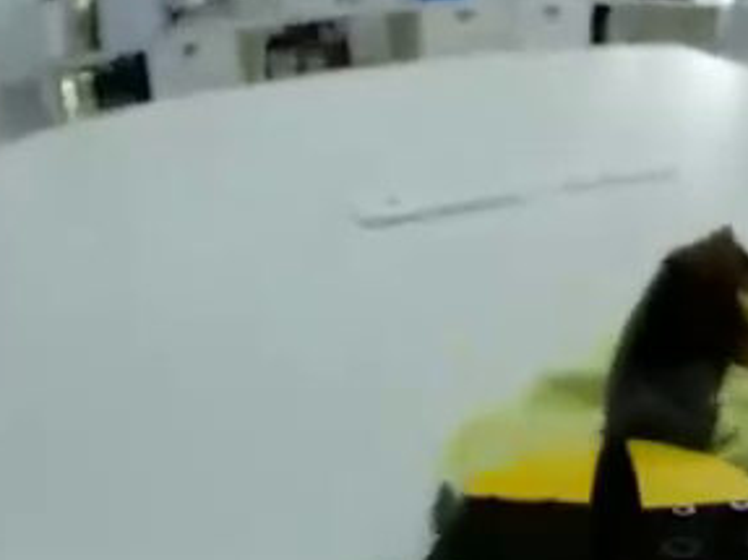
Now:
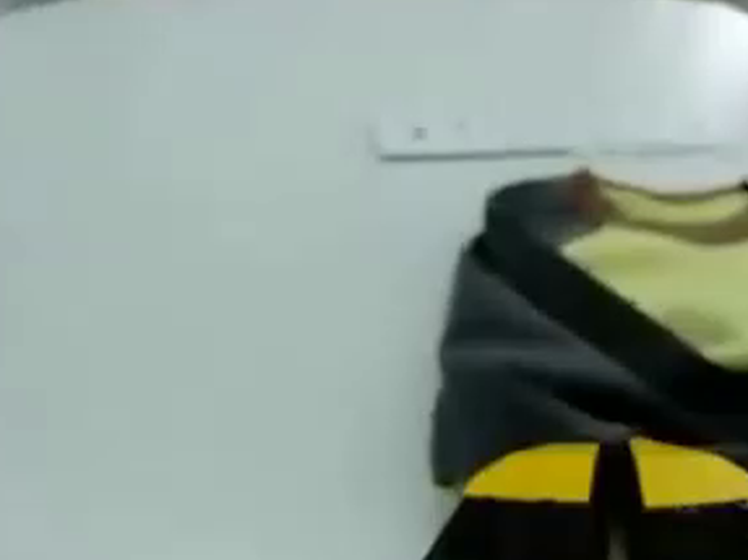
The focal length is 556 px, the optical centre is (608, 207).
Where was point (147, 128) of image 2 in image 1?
[169, 226]
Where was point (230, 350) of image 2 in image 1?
[264, 374]
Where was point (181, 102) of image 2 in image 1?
[194, 202]
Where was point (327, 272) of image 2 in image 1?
[332, 313]
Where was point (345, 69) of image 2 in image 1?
[329, 158]
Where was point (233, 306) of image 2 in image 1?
[263, 345]
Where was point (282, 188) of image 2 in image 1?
[290, 258]
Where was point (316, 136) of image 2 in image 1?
[312, 215]
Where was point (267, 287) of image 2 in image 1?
[287, 329]
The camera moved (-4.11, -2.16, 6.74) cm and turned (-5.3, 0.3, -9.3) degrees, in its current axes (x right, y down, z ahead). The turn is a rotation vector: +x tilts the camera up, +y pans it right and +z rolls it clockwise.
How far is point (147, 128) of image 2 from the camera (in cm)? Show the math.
In image 1: (169, 226)
Lens distortion: too large to triangulate
Depth ≈ 28.8 cm
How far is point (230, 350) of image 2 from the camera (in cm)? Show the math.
In image 1: (264, 374)
Lens distortion: too large to triangulate
Depth ≈ 17.7 cm
